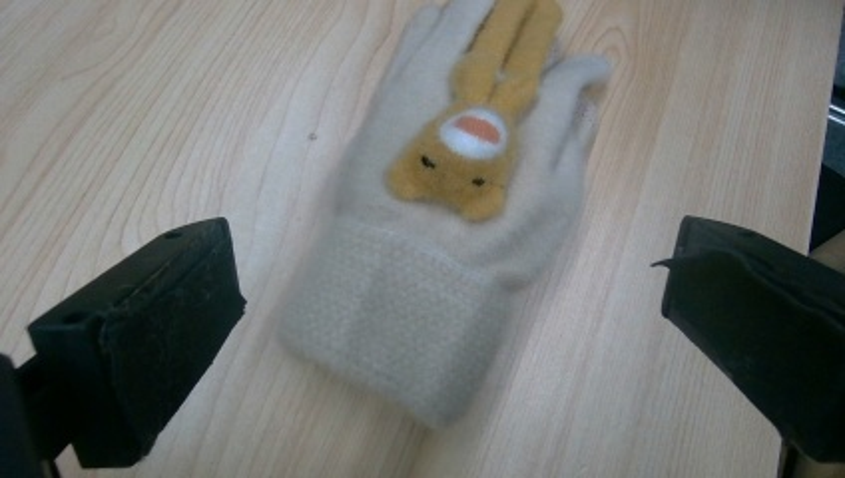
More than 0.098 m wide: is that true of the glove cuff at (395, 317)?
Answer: No
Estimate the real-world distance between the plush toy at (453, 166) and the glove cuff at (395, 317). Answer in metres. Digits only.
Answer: 0.052
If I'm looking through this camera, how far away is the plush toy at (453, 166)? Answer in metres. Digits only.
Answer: 0.140
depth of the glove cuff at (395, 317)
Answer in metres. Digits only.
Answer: 0.140
